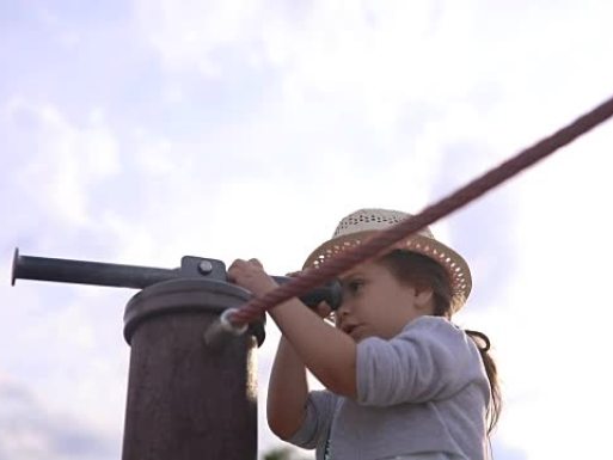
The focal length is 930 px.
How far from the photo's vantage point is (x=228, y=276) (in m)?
1.82

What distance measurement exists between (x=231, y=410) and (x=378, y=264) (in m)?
0.94

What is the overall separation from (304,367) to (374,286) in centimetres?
27

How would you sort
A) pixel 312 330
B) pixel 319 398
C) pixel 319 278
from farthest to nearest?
pixel 319 398
pixel 312 330
pixel 319 278

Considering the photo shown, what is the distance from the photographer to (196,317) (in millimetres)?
1558

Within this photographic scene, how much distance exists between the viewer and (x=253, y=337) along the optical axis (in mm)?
1652

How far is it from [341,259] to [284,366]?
968 mm

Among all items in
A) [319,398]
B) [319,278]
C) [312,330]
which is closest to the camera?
[319,278]

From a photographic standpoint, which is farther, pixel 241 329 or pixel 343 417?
pixel 343 417

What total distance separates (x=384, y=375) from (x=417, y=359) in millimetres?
106

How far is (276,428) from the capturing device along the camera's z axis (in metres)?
2.32

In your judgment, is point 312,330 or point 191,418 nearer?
point 191,418

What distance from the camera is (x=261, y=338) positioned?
169 centimetres

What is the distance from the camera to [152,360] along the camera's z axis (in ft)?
5.03

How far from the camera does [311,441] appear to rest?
7.64ft

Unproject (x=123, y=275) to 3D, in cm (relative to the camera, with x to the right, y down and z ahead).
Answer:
(-33, 8, 167)

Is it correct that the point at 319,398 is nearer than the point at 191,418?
No

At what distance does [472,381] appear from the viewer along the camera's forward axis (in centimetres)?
209

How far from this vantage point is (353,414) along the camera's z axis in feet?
6.93

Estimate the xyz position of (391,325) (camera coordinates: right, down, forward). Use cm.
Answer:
(21, 24, 230)

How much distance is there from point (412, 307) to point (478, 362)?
0.97ft

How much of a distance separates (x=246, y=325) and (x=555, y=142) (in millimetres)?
627

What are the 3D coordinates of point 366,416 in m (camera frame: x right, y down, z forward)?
(0.13, 0.41, 2.07)
